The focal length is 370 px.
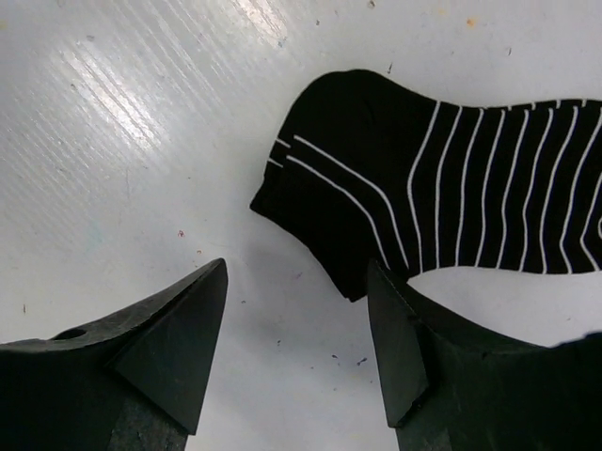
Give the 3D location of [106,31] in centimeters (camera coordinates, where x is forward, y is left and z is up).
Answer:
(14.0, 7.7, 7.4)

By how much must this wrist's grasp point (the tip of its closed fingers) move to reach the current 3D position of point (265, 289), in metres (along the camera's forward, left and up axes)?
(0.030, 0.016, -0.014)

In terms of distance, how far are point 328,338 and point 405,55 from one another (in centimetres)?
13.9

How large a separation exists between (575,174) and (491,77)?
6.3cm

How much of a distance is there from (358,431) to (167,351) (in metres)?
0.165

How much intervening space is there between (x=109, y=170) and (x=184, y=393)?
10.2 centimetres

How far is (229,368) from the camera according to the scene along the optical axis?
0.191 meters

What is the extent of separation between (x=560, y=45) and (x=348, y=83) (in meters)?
0.096

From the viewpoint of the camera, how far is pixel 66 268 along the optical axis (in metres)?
0.166

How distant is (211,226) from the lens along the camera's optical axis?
16.7 centimetres

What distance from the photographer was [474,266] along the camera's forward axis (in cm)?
18.2

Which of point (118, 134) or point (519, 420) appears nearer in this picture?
point (519, 420)

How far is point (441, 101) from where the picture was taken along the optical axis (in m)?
0.159

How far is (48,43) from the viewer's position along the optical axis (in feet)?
0.456

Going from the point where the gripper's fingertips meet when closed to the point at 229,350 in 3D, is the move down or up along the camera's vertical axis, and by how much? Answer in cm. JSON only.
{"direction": "down", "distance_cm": 4.6}

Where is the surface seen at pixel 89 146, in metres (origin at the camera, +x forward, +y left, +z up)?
(0.151, 0.090, 0.032)

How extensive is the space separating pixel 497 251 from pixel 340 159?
9.1 cm

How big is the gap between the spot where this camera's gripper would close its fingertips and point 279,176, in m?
0.041

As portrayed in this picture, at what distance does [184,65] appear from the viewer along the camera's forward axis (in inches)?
5.76

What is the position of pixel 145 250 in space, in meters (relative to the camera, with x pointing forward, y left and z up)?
(0.167, 0.074, -0.012)

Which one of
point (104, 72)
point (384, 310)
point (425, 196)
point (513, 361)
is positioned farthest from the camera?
point (425, 196)

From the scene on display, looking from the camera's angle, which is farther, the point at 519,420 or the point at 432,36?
the point at 432,36

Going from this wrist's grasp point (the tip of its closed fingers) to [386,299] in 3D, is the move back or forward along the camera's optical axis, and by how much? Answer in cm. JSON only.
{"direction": "back", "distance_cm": 3.9}

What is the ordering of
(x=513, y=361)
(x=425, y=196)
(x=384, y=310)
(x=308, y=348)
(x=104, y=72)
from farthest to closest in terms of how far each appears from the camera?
(x=308, y=348) → (x=425, y=196) → (x=104, y=72) → (x=384, y=310) → (x=513, y=361)

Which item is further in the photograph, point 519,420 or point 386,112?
point 386,112

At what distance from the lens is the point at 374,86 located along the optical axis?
0.507 ft

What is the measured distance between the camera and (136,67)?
0.474ft
